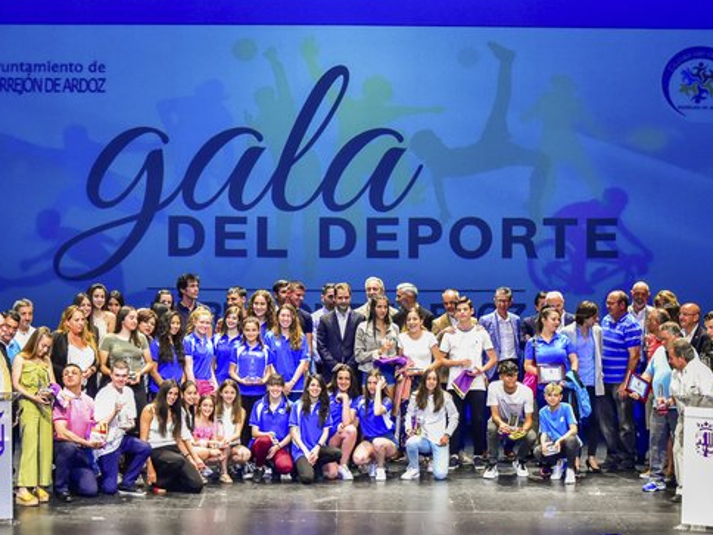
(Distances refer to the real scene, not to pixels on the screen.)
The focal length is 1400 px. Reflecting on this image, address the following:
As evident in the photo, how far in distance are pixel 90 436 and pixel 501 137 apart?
5.27 meters

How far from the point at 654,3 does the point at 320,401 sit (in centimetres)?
534

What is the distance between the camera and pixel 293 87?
1366 centimetres

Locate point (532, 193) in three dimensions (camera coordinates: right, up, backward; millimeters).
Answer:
(1708, 714, -13587)

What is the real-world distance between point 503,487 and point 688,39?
16.8ft

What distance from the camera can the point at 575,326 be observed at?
11533 millimetres

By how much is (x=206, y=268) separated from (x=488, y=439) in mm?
3571

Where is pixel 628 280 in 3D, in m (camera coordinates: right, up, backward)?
(2.62, -0.13, -13.48)

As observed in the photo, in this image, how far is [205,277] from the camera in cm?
1359

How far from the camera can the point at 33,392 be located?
1014 centimetres

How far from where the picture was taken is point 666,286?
1356cm

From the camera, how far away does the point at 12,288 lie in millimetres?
13628

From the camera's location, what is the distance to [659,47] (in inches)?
533

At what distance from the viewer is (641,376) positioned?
11168mm

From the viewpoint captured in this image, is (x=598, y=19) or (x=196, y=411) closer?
(x=196, y=411)

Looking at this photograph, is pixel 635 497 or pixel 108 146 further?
pixel 108 146

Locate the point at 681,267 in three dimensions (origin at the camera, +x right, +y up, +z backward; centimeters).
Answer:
(315, 0, -1351)

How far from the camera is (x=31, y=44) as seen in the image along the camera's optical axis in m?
13.6

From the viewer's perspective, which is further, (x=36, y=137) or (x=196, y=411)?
(x=36, y=137)

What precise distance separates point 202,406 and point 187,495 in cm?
78

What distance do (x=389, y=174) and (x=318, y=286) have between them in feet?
4.22
